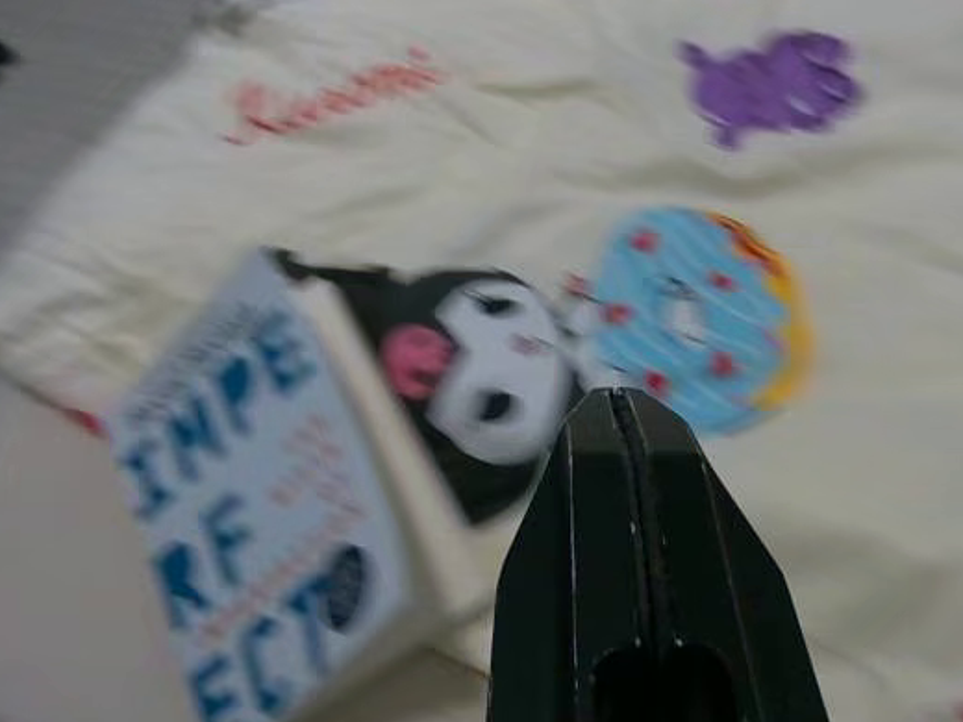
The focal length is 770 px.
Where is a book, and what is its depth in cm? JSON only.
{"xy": [300, 521], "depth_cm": 33.5}
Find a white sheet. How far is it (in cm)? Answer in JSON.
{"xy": [947, 489], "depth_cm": 32.4}
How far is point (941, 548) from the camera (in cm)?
30.6
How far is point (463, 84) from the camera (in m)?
0.492
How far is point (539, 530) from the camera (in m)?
0.081
